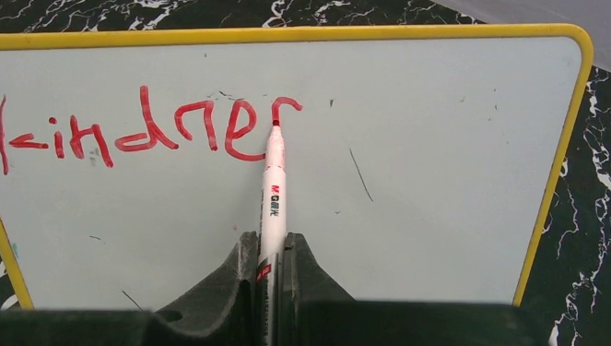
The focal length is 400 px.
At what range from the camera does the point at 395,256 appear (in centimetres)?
22.8

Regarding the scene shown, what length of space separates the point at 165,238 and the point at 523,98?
0.631 feet

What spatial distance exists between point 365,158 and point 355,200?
0.93 inches

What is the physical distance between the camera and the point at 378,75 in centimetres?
18.5

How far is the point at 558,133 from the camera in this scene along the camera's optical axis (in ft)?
0.71

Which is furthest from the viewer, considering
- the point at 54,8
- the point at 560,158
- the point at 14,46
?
the point at 54,8

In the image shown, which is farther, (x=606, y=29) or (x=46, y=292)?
(x=606, y=29)

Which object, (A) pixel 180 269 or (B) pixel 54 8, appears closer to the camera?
(A) pixel 180 269

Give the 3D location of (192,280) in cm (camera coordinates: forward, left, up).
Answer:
(20.8, 6.0, -5.7)

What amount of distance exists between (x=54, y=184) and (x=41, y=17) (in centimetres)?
35.9

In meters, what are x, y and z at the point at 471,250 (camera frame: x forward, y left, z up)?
(0.237, -0.098, -0.046)

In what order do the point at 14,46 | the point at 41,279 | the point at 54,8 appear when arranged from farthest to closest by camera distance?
the point at 54,8 → the point at 41,279 → the point at 14,46

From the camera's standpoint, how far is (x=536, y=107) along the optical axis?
20.7cm

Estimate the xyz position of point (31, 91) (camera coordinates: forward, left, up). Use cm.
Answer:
(15.9, 11.1, 3.3)

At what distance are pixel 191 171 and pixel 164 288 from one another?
0.07 meters

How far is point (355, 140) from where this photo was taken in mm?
195

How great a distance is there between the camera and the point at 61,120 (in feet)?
0.54

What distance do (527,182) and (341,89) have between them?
0.12m

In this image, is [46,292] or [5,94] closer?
[5,94]

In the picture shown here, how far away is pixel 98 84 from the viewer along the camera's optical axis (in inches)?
6.43

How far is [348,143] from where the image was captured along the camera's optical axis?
19.5 centimetres

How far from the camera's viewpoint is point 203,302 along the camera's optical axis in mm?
81

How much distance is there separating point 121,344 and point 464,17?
0.57m
